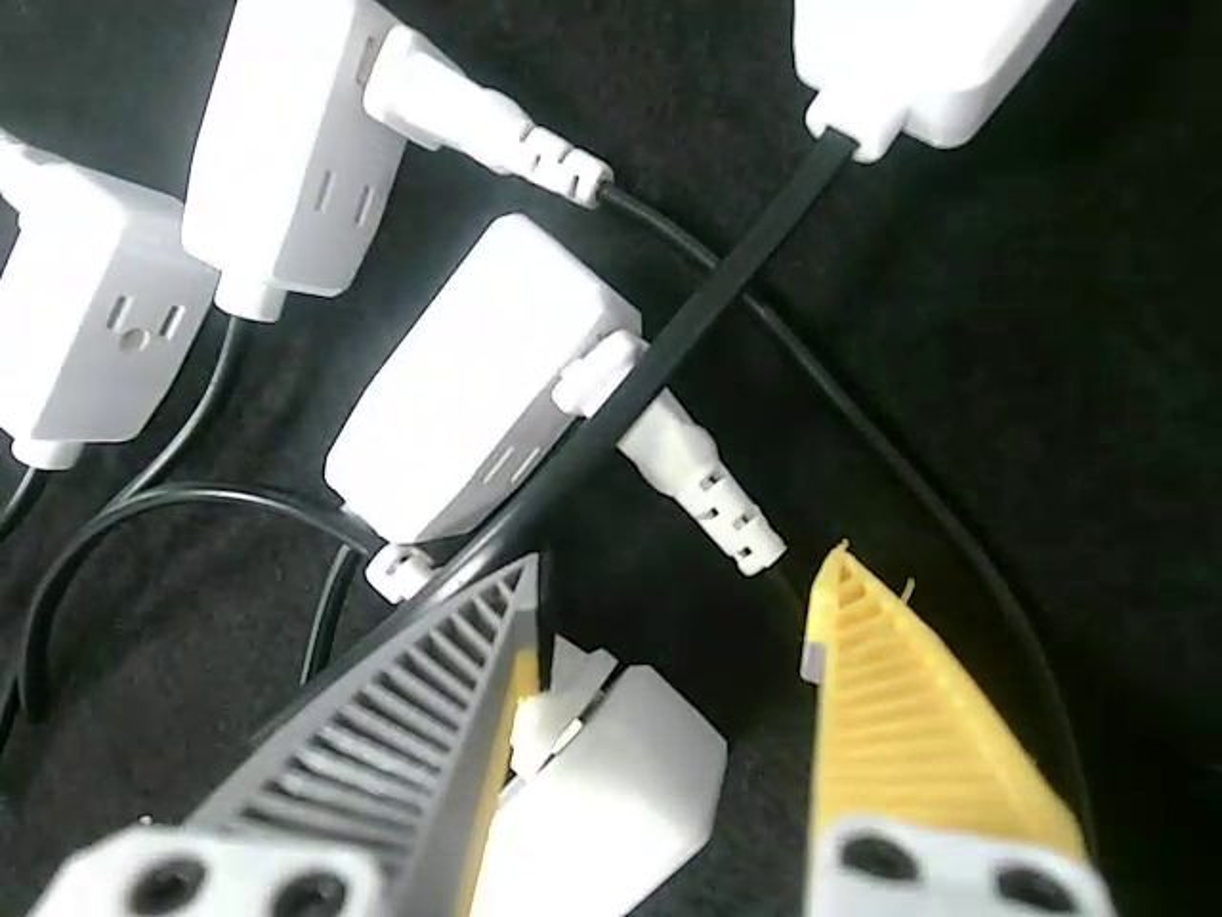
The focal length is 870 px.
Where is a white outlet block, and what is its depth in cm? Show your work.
Pixel: (455, 419)
Edges: (375, 529), (577, 262)
Size in the image = √((577 − 375)² + (529 − 262)²) = 335 px
True size ≈ 4.8 cm
Depth = focal length × true size ÷ size in the image = 870 × 4.8 ÷ 335 = 12.5 cm
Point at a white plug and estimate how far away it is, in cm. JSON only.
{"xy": [104, 295], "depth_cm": 14.7}
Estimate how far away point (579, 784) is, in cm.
11.9
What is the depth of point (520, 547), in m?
0.12
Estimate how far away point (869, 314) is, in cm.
13.0
